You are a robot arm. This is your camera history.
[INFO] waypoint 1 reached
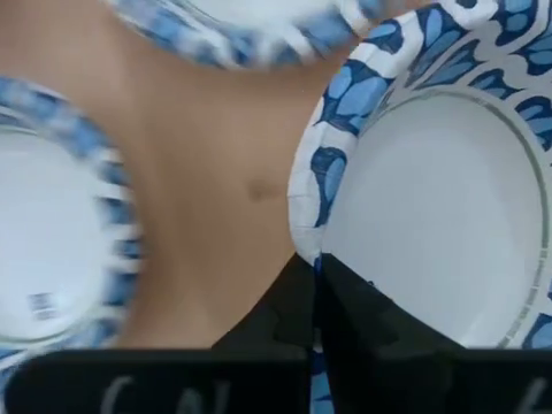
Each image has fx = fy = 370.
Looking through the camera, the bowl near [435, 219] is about 149 mm away.
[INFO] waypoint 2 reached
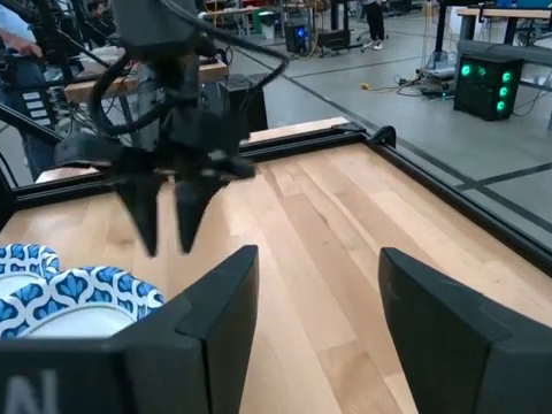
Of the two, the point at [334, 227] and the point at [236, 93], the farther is the point at [236, 93].
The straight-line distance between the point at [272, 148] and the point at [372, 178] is 244 mm.
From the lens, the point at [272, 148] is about 824 mm away.
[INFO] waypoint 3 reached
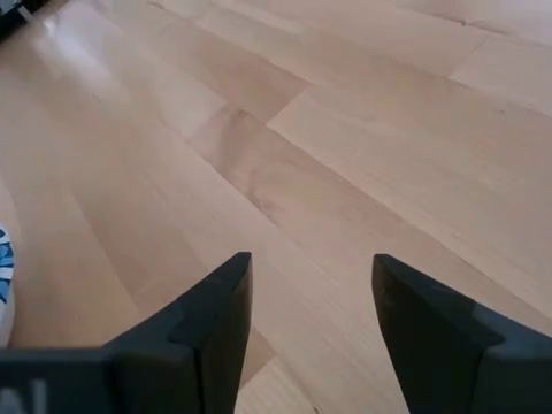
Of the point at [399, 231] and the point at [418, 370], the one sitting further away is the point at [399, 231].
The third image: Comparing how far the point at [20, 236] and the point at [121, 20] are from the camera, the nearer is the point at [20, 236].
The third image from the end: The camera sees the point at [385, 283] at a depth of 144 mm.
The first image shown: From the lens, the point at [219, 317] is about 231 mm away.
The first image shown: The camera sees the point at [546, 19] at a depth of 115 mm.
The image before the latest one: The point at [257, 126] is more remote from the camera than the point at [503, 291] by 2372 mm.
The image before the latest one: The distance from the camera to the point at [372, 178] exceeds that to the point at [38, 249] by 171 mm.
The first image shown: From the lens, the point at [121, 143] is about 229 mm away.
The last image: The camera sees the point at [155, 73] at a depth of 366 mm.
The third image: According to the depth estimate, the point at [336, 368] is 182 mm from the camera.
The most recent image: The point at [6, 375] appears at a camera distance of 34 mm.
